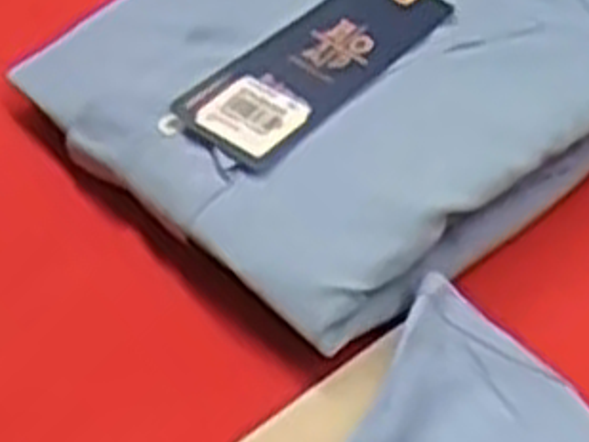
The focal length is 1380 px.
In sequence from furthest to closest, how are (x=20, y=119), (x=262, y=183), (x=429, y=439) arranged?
1. (x=20, y=119)
2. (x=262, y=183)
3. (x=429, y=439)

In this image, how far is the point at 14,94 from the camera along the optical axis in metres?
0.613

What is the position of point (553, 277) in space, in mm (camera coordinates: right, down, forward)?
(97, 21, 531)

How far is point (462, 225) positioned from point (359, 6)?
113mm

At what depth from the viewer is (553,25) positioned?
0.579 meters

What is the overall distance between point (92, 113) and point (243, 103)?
0.067 metres

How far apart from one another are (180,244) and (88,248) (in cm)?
5.2

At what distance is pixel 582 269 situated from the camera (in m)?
0.534

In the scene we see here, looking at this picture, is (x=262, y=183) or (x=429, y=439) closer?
(x=429, y=439)

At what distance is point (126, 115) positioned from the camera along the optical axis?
560 mm

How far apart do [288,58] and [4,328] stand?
0.162 meters

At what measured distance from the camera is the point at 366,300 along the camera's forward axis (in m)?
0.494

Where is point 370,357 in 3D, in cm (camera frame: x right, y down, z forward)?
(2.7, 4.9, 49.9)

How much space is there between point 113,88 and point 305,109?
0.279 feet

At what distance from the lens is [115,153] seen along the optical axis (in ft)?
1.818

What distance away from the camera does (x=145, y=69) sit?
573 millimetres

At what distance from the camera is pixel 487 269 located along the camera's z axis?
52.9 centimetres

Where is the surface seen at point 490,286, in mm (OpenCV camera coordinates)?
(72, 24, 523)

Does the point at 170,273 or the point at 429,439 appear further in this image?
the point at 170,273

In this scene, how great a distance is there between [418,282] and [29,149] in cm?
19.3

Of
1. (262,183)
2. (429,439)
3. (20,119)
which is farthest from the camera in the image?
(20,119)

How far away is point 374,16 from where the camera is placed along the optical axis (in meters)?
0.577
